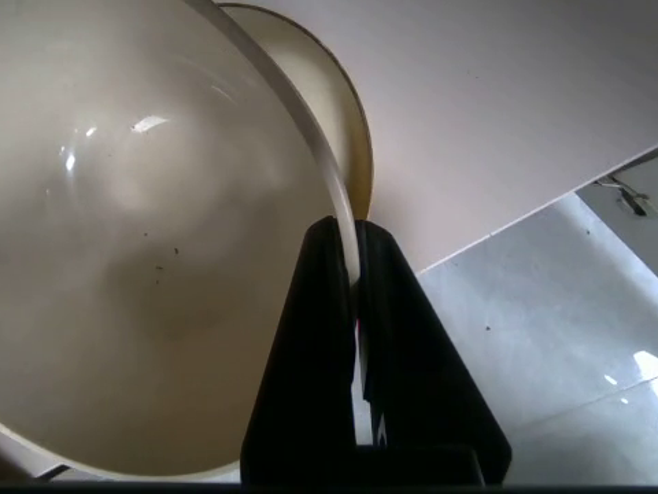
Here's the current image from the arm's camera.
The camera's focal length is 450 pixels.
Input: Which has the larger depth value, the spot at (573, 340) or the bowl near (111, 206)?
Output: The spot at (573, 340) is the more distant one.
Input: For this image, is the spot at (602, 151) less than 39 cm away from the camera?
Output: yep
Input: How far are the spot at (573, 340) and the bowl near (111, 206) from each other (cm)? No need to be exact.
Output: Around 53 cm, point to point.
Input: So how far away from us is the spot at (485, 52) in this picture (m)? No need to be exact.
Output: The depth is 0.19 m.
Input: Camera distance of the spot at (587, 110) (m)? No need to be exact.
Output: About 0.18 m.
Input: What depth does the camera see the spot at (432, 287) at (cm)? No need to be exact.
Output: Maybe 57 cm.
